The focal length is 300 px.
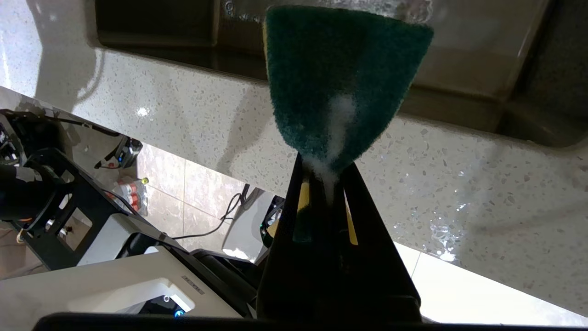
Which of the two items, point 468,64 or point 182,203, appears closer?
point 468,64

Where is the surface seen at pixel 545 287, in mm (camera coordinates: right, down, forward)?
(185, 91, 218)

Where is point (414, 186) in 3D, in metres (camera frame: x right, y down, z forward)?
(0.094, 0.017, 0.234)

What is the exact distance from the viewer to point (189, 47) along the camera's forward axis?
1.562 feet

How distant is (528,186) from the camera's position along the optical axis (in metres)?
0.203

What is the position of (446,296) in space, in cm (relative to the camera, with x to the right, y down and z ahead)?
(54.4, 47.6, 106.2)

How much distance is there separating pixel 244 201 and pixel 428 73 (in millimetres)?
864

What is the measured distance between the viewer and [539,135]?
21.8 cm

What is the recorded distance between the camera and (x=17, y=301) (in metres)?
0.236

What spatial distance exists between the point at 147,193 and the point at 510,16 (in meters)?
1.835

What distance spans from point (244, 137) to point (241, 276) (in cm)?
40.8

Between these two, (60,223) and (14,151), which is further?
(14,151)

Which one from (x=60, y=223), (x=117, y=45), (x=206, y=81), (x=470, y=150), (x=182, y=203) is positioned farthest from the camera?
(x=182, y=203)

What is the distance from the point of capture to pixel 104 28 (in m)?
0.377

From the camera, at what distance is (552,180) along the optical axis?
0.196m

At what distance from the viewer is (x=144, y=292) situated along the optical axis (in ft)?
1.180

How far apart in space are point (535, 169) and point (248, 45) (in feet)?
1.440

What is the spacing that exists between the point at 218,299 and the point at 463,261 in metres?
0.323

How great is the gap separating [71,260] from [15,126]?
1.912 meters

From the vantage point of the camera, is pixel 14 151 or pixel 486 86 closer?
pixel 486 86

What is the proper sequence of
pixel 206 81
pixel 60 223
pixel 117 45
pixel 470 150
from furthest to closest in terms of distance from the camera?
pixel 60 223, pixel 117 45, pixel 206 81, pixel 470 150

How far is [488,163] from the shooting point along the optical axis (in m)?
0.209

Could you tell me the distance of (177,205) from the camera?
1.650 metres
